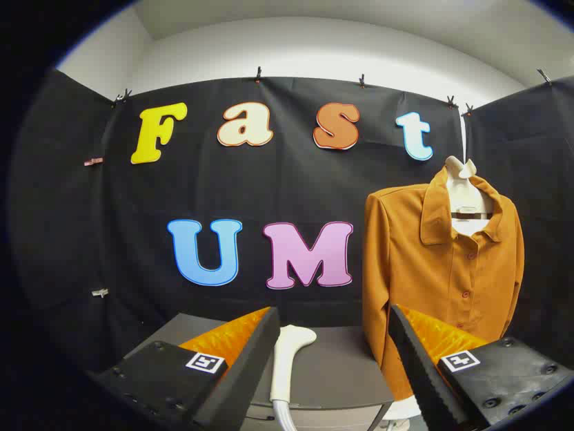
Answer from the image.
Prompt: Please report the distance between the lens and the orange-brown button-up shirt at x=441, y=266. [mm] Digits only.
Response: 339

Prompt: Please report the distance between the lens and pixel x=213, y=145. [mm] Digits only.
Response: 873

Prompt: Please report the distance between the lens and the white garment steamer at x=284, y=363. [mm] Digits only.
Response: 352

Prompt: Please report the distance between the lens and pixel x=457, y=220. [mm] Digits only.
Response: 350

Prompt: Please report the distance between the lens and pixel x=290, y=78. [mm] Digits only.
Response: 881

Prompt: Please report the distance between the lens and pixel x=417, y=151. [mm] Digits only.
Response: 922

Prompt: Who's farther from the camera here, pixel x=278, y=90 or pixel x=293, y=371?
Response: pixel x=278, y=90

